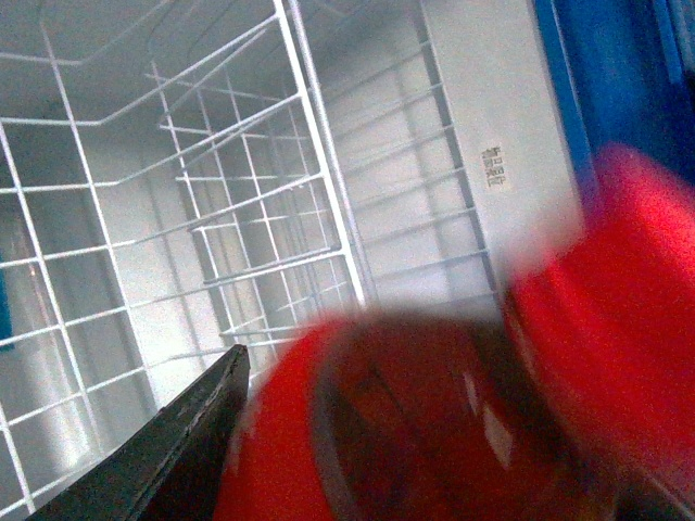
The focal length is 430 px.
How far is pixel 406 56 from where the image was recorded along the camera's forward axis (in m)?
0.392

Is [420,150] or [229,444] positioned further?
[420,150]

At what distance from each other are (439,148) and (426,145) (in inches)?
0.50

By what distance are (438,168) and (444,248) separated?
0.247ft

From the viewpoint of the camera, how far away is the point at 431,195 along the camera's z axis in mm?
412

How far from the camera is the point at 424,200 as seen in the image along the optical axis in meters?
0.416

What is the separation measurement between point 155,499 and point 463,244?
378 mm

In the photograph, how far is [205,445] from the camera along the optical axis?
73mm

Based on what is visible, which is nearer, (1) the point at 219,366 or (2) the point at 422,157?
(1) the point at 219,366

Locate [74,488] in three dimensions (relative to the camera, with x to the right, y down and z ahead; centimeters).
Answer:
(-3.9, 3.2, 6.1)

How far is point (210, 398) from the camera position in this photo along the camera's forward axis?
3.03 inches

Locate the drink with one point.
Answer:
(434, 435)

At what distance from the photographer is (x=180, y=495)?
0.220ft

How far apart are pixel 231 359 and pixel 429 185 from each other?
35.2 centimetres

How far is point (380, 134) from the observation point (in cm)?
42.0

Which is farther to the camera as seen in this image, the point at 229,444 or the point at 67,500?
the point at 229,444

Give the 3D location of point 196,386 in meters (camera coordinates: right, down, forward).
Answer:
(-0.028, 0.023, 0.080)

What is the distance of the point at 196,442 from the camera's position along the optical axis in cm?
7.1
